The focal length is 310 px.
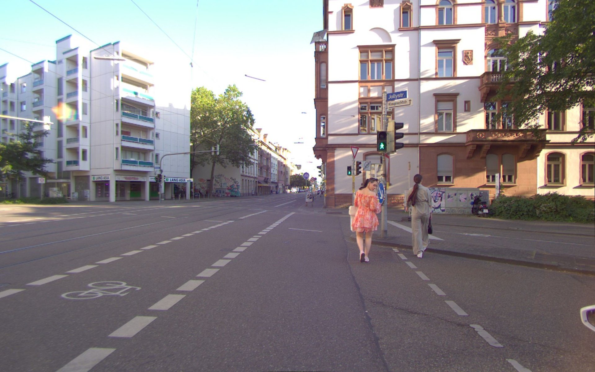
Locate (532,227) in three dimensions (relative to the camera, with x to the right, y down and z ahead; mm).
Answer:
(9657, 1570, 12672)

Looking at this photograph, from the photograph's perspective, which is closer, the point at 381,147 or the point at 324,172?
the point at 381,147

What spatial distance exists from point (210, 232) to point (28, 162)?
41.3 metres

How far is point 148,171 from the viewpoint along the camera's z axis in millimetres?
41033

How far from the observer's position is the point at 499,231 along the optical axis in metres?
11.0

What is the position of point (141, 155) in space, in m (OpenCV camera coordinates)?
(-21.00, -4.16, 40.54)

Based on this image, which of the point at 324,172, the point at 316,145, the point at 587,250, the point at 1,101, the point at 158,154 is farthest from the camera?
the point at 1,101

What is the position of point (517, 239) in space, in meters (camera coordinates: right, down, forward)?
(6.36, 1.45, 8.92)

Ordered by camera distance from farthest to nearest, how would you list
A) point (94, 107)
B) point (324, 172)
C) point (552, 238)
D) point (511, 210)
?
point (94, 107) → point (324, 172) → point (511, 210) → point (552, 238)

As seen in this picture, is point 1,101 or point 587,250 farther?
point 1,101

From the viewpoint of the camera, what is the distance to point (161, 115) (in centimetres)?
4276

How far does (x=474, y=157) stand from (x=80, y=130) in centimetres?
4309

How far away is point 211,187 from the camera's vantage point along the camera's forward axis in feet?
203

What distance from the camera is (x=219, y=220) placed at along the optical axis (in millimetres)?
13093

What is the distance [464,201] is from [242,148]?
4366cm

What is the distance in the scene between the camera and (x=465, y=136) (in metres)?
23.1

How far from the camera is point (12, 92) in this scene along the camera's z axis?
4764cm

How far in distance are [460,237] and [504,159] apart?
715 inches

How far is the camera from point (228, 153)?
5151 cm

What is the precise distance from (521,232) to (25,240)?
15.7 metres

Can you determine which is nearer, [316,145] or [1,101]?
[316,145]

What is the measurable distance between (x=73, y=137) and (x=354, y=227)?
43886 mm

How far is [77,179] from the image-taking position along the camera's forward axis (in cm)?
4000
